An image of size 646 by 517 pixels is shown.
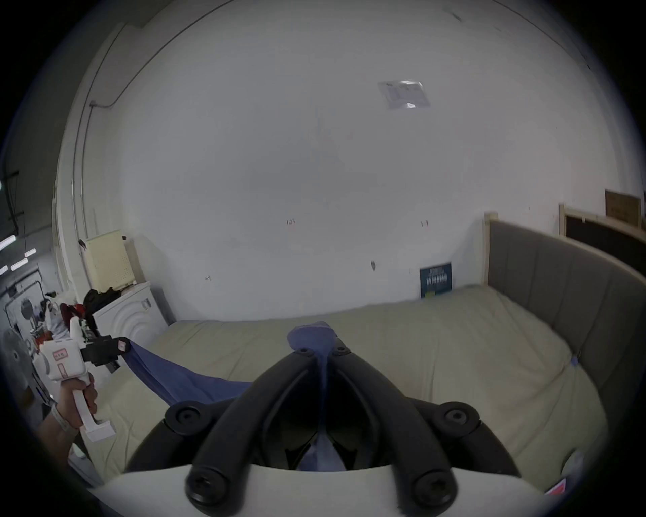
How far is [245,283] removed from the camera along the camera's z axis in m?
1.03

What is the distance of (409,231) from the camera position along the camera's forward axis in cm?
81.5

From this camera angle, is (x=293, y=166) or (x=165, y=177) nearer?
(x=293, y=166)

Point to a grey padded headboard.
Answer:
(560, 279)

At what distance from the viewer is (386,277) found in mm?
892

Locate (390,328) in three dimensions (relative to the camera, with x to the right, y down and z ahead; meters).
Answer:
(0.262, 0.271, 0.685)

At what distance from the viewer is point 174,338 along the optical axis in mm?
876

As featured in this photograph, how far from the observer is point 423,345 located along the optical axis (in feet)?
1.75

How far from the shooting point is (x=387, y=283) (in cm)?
90.1

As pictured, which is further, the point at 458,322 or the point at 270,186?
the point at 270,186

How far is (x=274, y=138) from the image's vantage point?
2.558 feet

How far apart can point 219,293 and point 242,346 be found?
0.48m

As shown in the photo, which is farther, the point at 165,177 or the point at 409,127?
the point at 165,177

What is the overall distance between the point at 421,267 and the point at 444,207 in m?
0.31

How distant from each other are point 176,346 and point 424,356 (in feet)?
3.92

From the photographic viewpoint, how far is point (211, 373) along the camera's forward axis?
589 millimetres

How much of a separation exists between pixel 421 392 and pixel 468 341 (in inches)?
9.44

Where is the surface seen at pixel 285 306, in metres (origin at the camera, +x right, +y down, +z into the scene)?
(-0.209, 0.262, 1.025)
